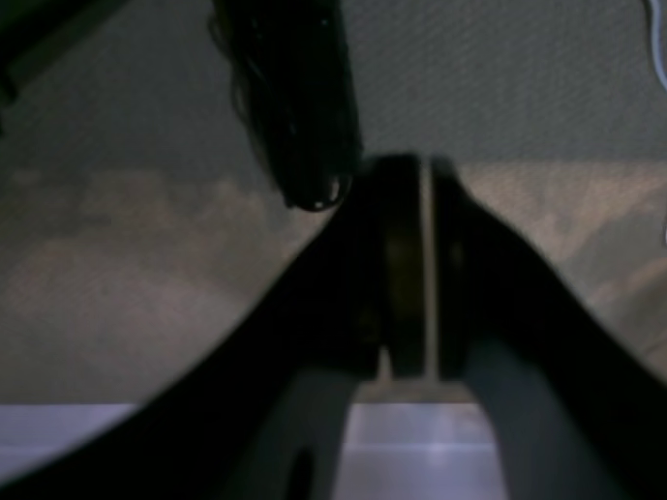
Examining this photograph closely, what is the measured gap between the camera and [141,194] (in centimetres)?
80.9

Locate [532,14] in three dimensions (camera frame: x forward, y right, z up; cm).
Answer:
(55.5, 22.2, 26.4)

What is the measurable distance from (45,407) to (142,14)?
94.0cm

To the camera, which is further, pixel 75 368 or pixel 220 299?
pixel 75 368

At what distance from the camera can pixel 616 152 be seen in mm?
658

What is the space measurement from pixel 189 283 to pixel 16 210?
0.848 ft

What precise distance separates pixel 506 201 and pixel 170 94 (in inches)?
18.26

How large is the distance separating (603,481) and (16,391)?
1339mm

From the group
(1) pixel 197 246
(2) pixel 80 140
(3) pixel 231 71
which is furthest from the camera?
(1) pixel 197 246

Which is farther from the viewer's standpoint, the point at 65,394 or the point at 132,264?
the point at 65,394

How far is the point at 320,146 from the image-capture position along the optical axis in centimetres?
63.6

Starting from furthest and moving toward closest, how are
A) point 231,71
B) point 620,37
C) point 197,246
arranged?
point 197,246, point 231,71, point 620,37

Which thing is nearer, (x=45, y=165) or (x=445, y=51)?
(x=445, y=51)

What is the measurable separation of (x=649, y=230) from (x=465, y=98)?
1.208ft

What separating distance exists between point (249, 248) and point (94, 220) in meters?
0.224

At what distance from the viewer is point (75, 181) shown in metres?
0.805

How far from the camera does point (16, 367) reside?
113.0 cm

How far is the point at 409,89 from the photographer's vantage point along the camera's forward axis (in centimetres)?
63.4

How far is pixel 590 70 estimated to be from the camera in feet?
1.930

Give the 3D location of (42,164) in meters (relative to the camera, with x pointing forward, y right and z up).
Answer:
(0.789, -0.387, 0.117)

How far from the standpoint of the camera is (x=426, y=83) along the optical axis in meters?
0.625

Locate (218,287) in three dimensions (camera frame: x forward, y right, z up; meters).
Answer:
(0.930, -0.184, -0.062)

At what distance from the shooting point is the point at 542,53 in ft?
1.914
